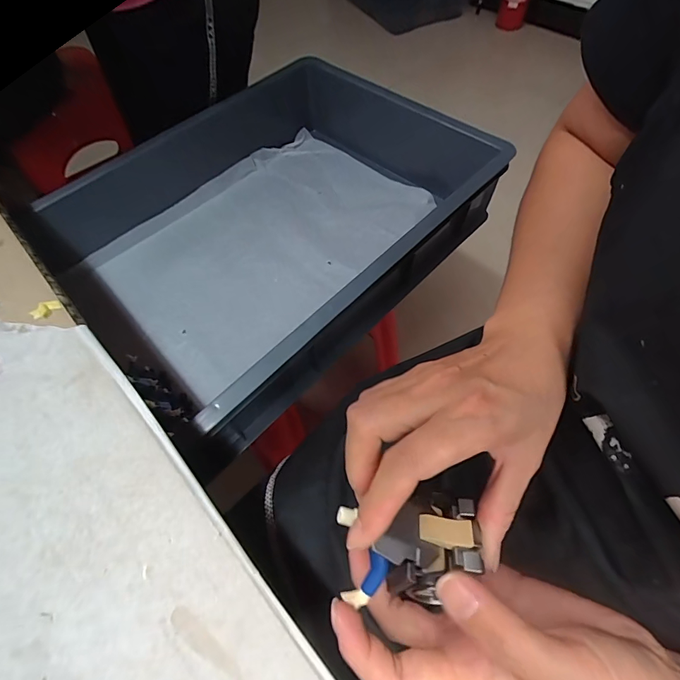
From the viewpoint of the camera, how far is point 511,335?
215mm

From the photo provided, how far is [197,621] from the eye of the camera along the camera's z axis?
17.7cm

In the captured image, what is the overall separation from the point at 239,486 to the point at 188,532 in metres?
0.531

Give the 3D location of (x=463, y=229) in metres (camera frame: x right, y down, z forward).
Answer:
(0.183, -0.163, 0.582)

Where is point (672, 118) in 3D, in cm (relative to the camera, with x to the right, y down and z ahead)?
(13.2, -8.8, 15.6)

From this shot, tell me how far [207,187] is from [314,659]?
656 mm

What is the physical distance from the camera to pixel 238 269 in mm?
587

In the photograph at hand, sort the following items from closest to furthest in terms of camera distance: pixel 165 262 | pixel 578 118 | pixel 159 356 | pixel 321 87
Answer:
1. pixel 578 118
2. pixel 159 356
3. pixel 165 262
4. pixel 321 87

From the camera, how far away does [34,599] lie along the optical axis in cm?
18.2

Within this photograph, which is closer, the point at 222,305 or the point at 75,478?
the point at 75,478

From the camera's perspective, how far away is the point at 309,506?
31.3 cm

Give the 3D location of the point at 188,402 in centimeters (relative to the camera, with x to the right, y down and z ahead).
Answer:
(-18.2, 7.5, 47.2)

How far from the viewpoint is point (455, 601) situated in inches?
5.89

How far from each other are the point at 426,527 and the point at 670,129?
0.195 m

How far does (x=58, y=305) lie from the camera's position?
0.270m

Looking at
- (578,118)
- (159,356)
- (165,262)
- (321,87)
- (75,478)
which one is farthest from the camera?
(321,87)

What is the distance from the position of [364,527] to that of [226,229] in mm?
557

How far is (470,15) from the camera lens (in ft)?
5.802

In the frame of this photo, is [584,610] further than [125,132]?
No

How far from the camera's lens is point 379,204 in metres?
0.651

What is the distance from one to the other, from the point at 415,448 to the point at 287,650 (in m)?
0.107

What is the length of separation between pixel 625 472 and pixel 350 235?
50.1 centimetres

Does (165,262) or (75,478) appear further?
(165,262)
